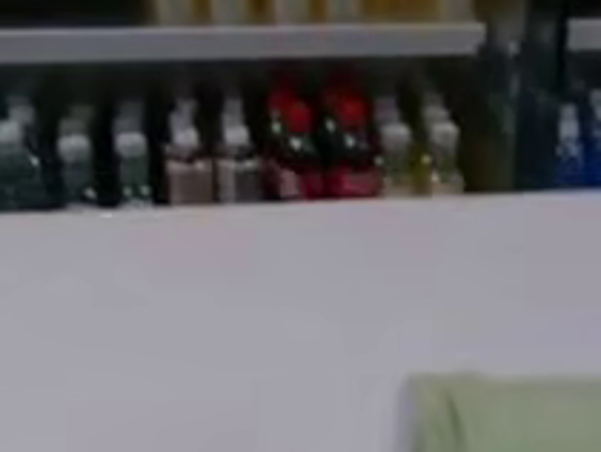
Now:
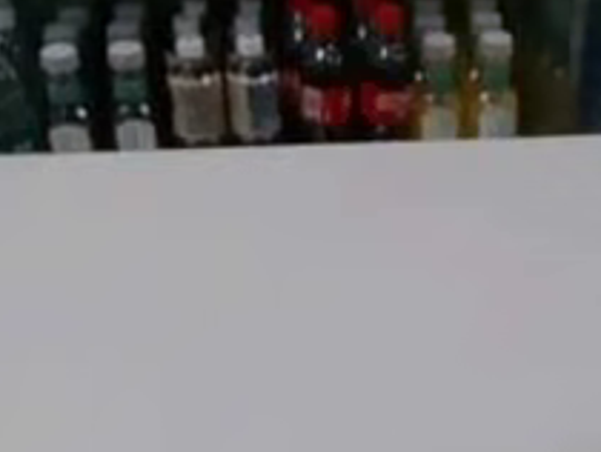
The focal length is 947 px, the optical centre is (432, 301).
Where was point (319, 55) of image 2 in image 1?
[294, 144]
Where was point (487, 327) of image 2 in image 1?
[436, 305]
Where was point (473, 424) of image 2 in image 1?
[428, 354]
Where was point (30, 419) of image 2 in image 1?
[164, 354]
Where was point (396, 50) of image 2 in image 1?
[360, 138]
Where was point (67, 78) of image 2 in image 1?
[80, 164]
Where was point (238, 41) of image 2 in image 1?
[226, 133]
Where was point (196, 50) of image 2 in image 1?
[191, 140]
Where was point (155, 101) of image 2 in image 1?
[155, 183]
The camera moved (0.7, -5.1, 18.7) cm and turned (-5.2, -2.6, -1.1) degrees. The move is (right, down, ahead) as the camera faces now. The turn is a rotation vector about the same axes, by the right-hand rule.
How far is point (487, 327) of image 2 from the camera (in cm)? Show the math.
In image 1: (436, 305)
Lens distortion: small
Corrected for the turn = (436, 305) rotated by (5.2, 2.6, 1.1) degrees = (480, 219)
Disparity in y = 219 - 327 = -108 px
Pixels from centre = 219 - 301 = -82 px
Depth = (focal length · move down - pixels from centre · move ahead) / disparity = (947 · (-5.1) - (-82) · 18.7) / (-108) = (-4829.7 - (-1533.4)) / (-108) = -3296.3 / (-108) = 30.5 cm
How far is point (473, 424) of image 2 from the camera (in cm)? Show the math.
In image 1: (428, 354)
Lens distortion: small
Corrected for the turn = (428, 354) rotated by (5.2, 2.6, 1.1) degrees = (471, 268)
Disparity in y = 268 - 424 = -156 px
Pixels from centre = 268 - 301 = -33 px
Depth = (focal length · move down - pixels from centre · move ahead) / disparity = (947 · (-5.1) - (-33) · 18.7) / (-156) = (-4829.7 - (-617.1)) / (-156) = -4212.6 / (-156) = 27.0 cm
